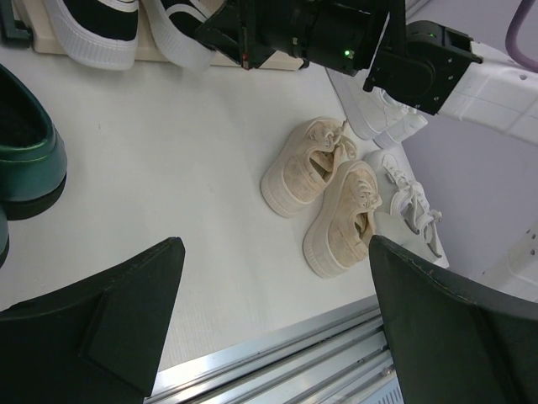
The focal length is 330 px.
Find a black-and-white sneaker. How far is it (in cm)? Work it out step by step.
Pixel: (96, 29)
Edges: (56, 34), (136, 34)
Size in pixels = 136 - 56 = 80 px
Real size ≈ 7.8 cm
Depth = focal length · real size / size in pixels = 330 · 7.8 / 80 = 32.2 cm
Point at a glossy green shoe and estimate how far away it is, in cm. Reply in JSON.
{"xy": [32, 151], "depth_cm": 22.8}
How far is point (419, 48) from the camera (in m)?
0.271
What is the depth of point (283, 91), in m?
0.624
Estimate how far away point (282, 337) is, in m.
0.423
